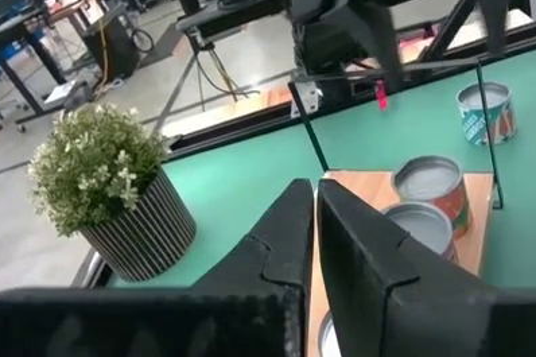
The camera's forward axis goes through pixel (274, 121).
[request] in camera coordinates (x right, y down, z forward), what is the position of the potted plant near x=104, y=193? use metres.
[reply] (-0.199, 0.084, 0.509)
